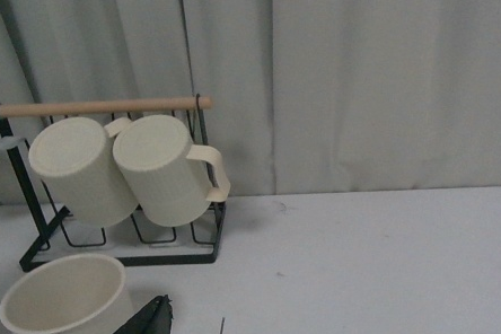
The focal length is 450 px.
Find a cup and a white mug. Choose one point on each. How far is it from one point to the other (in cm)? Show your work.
Cup: at (157, 157), depth: about 42.0 cm
White mug: at (71, 301), depth: about 40.4 cm
Offset across the image: about 15.1 cm
Depth offset = 42.0 - 40.4 = 1.6 cm
Straight-line distance = sqrt(offset across the image^2 + depth offset^2) = sqrt(15.1^2 + 1.6^2) = 15.2 cm
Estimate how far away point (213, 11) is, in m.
0.47
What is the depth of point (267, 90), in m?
0.54
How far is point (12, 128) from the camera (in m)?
0.51
